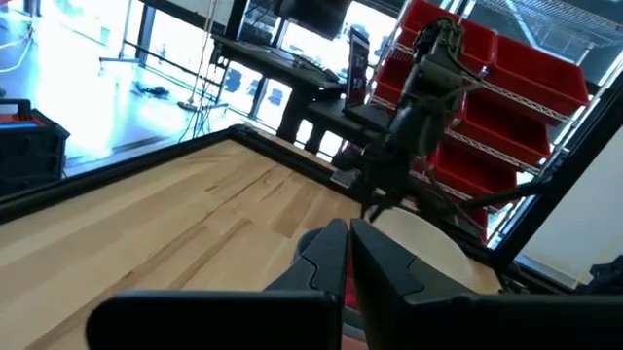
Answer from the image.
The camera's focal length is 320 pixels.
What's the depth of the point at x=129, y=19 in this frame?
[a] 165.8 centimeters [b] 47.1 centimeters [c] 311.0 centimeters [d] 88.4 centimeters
[c] 311.0 centimeters
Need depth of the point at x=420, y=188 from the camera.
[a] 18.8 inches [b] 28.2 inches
[a] 18.8 inches
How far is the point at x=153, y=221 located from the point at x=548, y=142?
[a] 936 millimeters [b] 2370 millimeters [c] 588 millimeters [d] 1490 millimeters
[b] 2370 millimeters
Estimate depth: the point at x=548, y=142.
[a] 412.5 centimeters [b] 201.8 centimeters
[b] 201.8 centimeters
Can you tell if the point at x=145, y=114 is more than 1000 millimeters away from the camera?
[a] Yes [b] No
[a] Yes
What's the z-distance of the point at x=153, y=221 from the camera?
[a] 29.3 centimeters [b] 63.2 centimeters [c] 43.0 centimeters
[c] 43.0 centimeters
